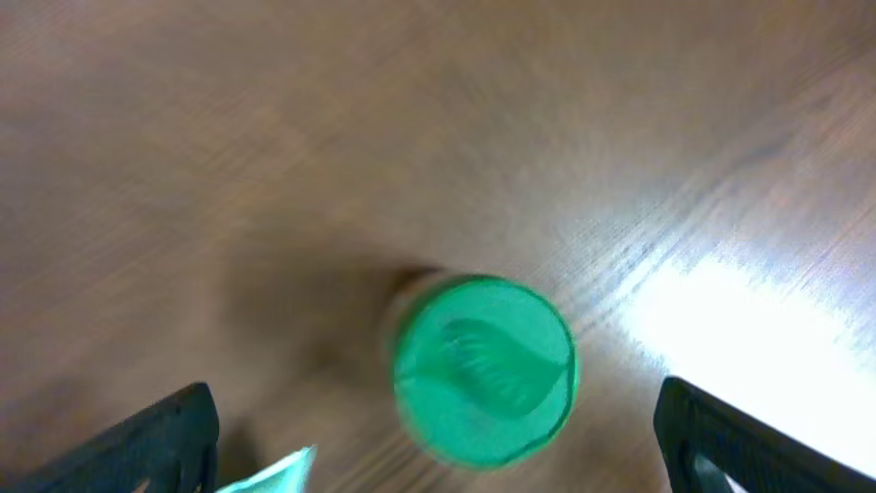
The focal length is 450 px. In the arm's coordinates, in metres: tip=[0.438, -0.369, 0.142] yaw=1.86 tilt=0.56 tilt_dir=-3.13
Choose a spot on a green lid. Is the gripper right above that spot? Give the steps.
Green lid: at (485, 370)
Spot straight below the gripper: (408, 359)
Error right in the image: about 0.027 m
Error up in the image: about -0.004 m
Image right, in the arm's axes = (cos(yaw), sin(yaw)) = (cos(1.86), sin(1.86)) = (-0.285, 0.958)
Image up, in the arm's axes = (-sin(yaw), cos(yaw)) = (-0.958, -0.285)
Move = error right * image right + error up * image up = 0.027 * (-0.285, 0.958) + (-0.004) * (-0.958, -0.285) = (-0.004, 0.027) m
Target = tip + move = (0.438, -0.369) + (-0.004, 0.027) = (0.434, -0.342) m
Distance to move = sqrt((-0.004)^2 + 0.027^2) = 0.027 m
Lined up (within 0.02 m)? 0.027 >= 0.02, so no
